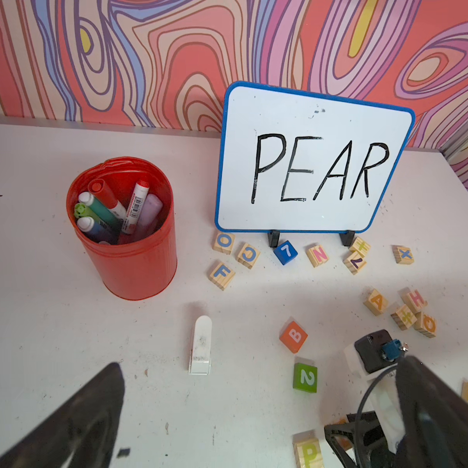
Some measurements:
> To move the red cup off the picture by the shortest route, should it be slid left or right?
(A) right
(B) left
(B)
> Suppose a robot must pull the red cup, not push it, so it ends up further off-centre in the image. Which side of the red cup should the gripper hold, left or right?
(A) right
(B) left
(B)
